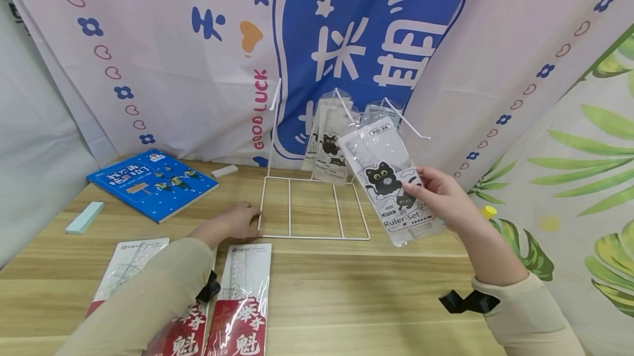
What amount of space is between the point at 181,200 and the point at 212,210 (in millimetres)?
71

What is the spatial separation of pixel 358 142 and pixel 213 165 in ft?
1.529

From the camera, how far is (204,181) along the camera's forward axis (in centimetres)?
57.3

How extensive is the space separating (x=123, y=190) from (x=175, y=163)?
12.6cm

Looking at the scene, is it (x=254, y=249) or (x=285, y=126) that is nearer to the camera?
(x=254, y=249)

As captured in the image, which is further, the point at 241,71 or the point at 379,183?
the point at 241,71

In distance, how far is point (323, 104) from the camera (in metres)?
0.472

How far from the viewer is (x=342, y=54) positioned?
0.511m

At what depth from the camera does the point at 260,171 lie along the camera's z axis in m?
0.654

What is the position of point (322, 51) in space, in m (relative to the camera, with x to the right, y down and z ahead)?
(-0.005, -0.272, 0.457)

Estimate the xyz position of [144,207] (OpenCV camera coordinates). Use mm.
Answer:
(-367, 65, 485)

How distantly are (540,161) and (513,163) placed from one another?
68 millimetres

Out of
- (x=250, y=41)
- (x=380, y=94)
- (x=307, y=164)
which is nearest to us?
(x=250, y=41)

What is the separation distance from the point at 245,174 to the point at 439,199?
0.485 metres

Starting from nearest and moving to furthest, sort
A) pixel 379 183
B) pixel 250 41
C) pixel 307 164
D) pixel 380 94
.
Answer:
pixel 379 183
pixel 250 41
pixel 380 94
pixel 307 164

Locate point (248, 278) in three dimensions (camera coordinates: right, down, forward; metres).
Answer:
(-0.135, 0.196, 0.422)

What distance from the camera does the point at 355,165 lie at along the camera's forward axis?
1.147 feet

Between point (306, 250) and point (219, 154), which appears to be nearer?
point (306, 250)

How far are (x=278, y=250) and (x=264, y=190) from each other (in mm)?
188

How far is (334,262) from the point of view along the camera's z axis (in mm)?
488

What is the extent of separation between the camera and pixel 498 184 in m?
0.681

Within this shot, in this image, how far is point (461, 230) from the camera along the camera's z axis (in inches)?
12.09

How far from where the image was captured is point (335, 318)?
0.404 metres
